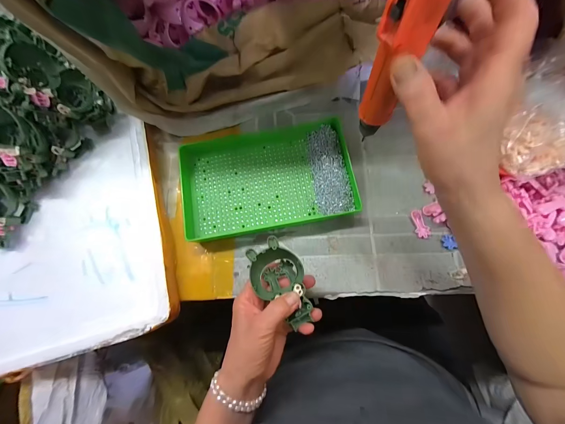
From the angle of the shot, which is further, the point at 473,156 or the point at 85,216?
the point at 85,216

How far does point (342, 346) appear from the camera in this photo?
1.224ft

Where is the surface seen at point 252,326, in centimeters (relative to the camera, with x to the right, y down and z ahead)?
(-3.2, 12.0, 26.3)

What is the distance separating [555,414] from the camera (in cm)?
21.3

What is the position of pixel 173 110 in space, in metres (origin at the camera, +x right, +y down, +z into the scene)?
(-0.176, -0.164, 0.404)

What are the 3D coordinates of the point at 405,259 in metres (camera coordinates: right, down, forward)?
(0.170, 0.066, 0.345)

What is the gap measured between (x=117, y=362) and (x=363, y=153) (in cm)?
56.8

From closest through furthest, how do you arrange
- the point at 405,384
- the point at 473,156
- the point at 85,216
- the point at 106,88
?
the point at 473,156 → the point at 405,384 → the point at 106,88 → the point at 85,216

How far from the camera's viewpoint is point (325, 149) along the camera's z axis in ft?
1.204

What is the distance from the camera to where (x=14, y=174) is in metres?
0.334

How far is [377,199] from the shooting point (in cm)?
37.2

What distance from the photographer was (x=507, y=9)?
0.532 ft

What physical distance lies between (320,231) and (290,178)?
91 mm

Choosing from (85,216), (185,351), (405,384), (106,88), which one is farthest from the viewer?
(185,351)

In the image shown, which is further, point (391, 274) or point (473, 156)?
point (391, 274)

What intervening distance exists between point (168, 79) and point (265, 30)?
17.3 centimetres

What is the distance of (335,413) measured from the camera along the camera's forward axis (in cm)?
24.7

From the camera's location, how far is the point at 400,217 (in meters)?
0.361

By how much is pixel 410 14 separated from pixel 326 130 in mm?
224

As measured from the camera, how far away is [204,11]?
402mm

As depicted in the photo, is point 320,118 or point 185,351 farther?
point 185,351

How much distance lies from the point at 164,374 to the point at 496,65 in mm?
620

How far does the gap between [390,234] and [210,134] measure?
325 millimetres
